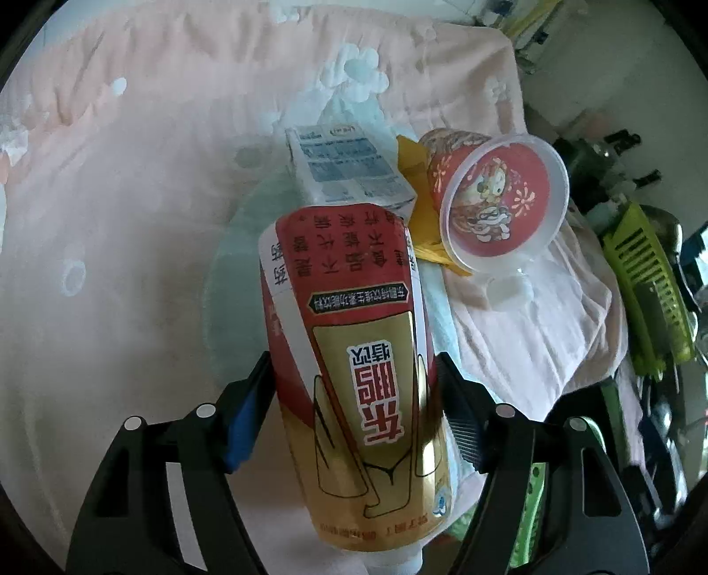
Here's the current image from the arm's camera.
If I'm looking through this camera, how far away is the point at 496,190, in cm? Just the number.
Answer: 17.8
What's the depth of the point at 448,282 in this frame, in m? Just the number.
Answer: 0.216
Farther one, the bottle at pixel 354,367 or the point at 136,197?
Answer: point at 136,197
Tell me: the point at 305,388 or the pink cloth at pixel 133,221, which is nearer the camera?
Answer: point at 305,388
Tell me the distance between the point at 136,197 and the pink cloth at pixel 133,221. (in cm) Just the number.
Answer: 2.5
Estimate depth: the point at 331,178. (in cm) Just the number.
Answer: 15.4
